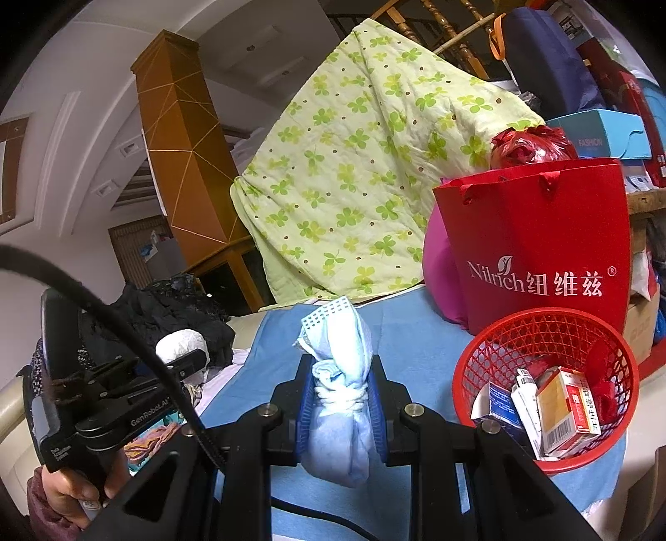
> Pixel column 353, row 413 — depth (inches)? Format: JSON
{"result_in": 4.0}
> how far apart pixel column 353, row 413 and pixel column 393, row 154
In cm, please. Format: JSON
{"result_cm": 117.2}
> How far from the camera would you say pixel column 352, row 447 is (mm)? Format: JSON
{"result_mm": 92}
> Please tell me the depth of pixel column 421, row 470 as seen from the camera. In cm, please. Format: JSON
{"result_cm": 5.1}
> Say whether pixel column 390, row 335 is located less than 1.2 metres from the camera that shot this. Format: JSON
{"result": true}
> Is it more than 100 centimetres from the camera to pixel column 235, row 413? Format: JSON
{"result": false}
